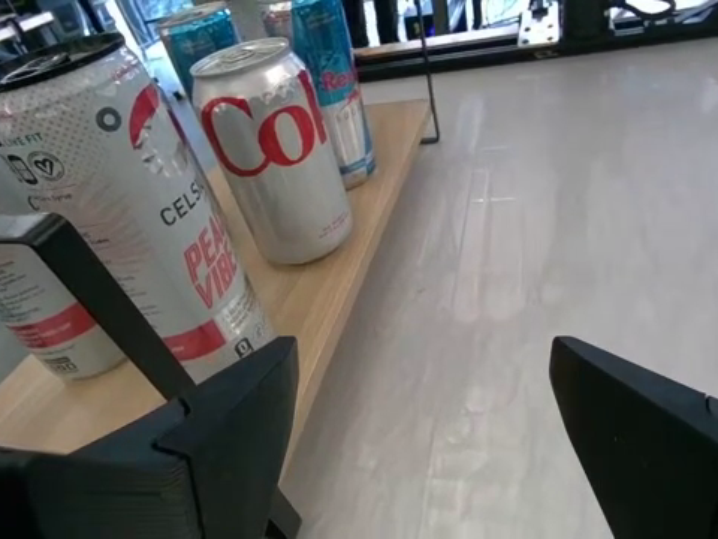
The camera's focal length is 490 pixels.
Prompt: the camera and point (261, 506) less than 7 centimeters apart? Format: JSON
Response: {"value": false}

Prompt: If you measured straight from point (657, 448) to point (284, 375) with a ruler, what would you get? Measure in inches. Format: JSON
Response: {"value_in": 2.5}

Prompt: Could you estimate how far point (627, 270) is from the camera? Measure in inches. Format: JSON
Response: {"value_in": 12.3}

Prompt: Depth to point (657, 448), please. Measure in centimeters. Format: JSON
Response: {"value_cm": 6.9}

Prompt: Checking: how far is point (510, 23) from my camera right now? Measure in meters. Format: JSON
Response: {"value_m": 0.716}

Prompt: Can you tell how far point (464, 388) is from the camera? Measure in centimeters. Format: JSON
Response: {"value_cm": 27.4}

